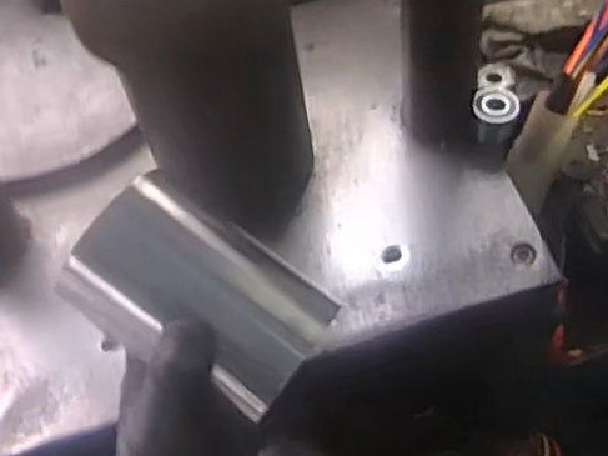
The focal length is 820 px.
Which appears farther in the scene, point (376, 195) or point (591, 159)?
point (591, 159)

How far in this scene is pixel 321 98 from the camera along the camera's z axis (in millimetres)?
757

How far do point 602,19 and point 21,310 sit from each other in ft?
1.823

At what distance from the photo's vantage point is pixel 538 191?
74.5 cm

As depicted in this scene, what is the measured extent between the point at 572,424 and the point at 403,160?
0.412 meters

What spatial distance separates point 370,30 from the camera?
0.815 meters

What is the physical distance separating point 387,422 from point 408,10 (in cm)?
46.2

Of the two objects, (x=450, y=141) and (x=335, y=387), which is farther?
(x=335, y=387)

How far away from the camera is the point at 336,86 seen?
2.501 feet

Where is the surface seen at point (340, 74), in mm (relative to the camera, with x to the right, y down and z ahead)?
(35, -147, 771)

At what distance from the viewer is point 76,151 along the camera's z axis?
723 mm

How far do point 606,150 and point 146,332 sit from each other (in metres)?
0.538

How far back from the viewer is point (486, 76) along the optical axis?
0.717m

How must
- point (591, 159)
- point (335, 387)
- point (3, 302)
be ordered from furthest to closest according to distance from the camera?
point (335, 387), point (591, 159), point (3, 302)

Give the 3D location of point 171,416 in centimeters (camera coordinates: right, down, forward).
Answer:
(-6.6, 9.5, 42.7)

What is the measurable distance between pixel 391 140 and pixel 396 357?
277 mm

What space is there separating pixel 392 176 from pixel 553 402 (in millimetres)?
384

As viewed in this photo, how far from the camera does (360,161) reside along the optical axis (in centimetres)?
71.4

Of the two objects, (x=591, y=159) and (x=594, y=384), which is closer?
(x=591, y=159)

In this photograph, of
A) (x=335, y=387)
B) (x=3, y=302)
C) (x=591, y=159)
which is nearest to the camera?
(x=3, y=302)

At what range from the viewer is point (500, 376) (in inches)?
35.81

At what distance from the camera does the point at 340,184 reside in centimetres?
70.3

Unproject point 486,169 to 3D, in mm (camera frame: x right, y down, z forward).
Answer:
(159, -51, 697)
